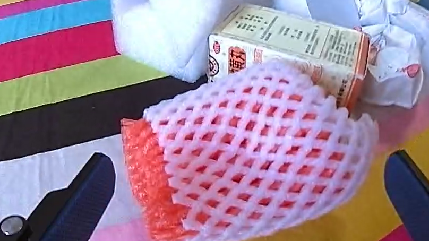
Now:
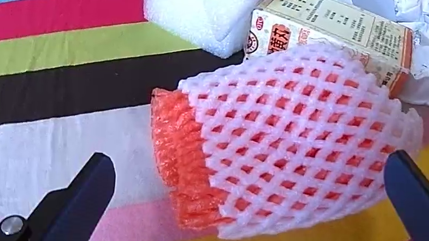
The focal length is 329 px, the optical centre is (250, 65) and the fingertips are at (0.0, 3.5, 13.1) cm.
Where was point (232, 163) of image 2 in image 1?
[192, 181]
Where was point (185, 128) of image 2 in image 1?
[151, 152]
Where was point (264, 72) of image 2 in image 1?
[217, 95]
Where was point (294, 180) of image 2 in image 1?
[250, 192]
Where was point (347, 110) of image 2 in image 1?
[293, 123]
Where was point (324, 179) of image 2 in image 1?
[277, 190]
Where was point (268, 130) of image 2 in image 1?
[225, 148]
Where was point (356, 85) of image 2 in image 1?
[300, 98]
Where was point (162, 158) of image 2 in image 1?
[135, 182]
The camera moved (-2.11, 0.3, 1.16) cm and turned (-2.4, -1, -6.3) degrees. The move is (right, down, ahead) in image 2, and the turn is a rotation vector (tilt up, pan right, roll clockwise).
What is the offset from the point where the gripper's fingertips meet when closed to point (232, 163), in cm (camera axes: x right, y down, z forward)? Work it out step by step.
In image 1: (192, 181)
Lens distortion: small
Without the rotation = (192, 181) rotated by (2.4, 1, 6.3) degrees = (187, 159)
Shift in x = 187 - 232 = -45 px
Pixels from centre = 187 - 250 = -63 px
Depth = (focal length * move right - pixels from centre * move ahead) / shift = (329 * (-2.11) - (-63) * 1.16) / (-45) = (-694.19 - (-73.08)) / (-45) = -621.11 / (-45) = 13.8 cm
Right of the camera: about -0.8 cm
Down from the camera: about 4.3 cm
Offset = (right, down, depth) - fingertips = (-0.8, 4.3, 13.8) - (0.0, 3.5, 13.1) = (-0.8, 0.8, 0.7) cm
If I closed now, would that point be between the fingertips? maybe
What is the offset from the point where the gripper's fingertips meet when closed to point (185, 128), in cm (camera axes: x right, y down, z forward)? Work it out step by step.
In image 1: (151, 152)
Lens distortion: too large to triangulate
Depth by eye: about 14.2 cm
Right of the camera = (x - centre x) * depth / focal length = (185 - 250) * 14.2 / 329 = -2.8 cm
Down from the camera = (y - centre y) * depth / focal length = (128 - 65) * 14.2 / 329 = 2.7 cm
Offset = (right, down, depth) - fingertips = (-2.8, 2.7, 14.2) - (0.0, 3.5, 13.1) = (-2.8, -0.8, 1.1) cm
If I closed now, would that point be between the fingertips? maybe
